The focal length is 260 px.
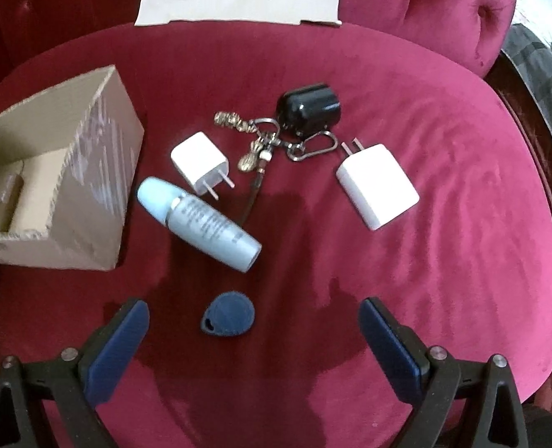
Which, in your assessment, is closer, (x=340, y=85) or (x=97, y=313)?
(x=97, y=313)

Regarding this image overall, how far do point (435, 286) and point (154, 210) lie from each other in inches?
8.37

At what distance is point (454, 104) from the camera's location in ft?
0.851

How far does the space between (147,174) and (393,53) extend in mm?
361

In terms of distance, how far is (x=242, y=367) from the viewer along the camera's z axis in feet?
0.448

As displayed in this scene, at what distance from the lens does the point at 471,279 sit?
17.8 cm

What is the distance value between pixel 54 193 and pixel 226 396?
0.146 meters

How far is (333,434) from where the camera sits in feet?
0.415

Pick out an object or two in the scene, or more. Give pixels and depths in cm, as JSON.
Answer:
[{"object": "red velvet cushion", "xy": [467, 269], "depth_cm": 18.0}, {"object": "blue key fob", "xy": [227, 319], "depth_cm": 14.3}, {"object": "small white charger", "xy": [200, 161], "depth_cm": 15.5}, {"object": "pale blue bottle", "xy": [200, 223], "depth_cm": 14.2}, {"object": "large white charger", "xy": [377, 188], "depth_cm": 16.2}]

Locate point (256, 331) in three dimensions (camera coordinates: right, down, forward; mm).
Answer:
(-11, 66, 145)

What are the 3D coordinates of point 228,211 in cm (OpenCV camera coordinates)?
(-3.2, -0.9, 17.0)

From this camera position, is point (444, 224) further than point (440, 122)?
No

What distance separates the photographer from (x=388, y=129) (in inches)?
8.47

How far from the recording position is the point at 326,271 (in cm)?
16.4

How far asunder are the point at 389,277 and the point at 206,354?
0.134 m

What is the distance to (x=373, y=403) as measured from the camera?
136mm

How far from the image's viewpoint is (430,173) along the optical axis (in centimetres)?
20.6

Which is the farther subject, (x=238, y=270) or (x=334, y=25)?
(x=334, y=25)
